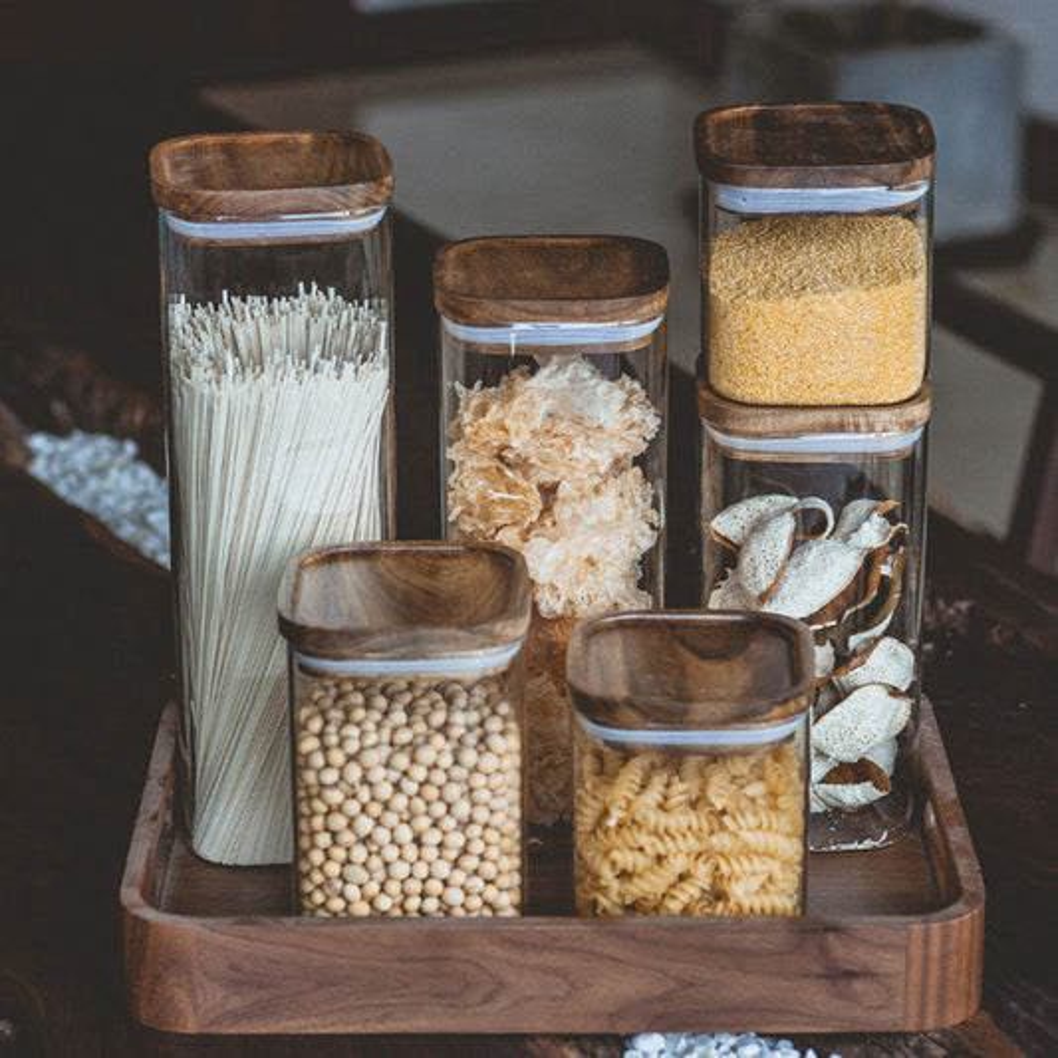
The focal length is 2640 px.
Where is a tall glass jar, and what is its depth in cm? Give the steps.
Location: (264, 429)
Edge pixels: (229, 858), (288, 137)
Size in pixels = √((288 - 229)² + (858 - 137)²) = 723 px
Physical size ≈ 30.9 cm
Depth = focal length · physical size / size in pixels = 2640 · 30.9 / 723 = 112.8 cm
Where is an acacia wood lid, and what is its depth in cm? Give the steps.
Location: (405, 600)
Edge pixels: (280, 604), (530, 596)
Size in pixels = √((530 - 280)² + (604 - 596)²) = 250 px
Physical size ≈ 10.1 cm
Depth = focal length · physical size / size in pixels = 2640 · 10.1 / 250 = 106.7 cm
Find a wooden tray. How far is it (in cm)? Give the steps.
Location: (556, 959)
Edge pixels: (128, 953), (979, 941)
Size in pixels = √((979 - 128)² + (953 - 941)²) = 851 px
Physical size ≈ 33.9 cm
Depth = focal length · physical size / size in pixels = 2640 · 33.9 / 851 = 105.2 cm
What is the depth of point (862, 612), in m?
1.158
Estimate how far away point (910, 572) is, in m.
1.177
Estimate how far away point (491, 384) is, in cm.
113.6
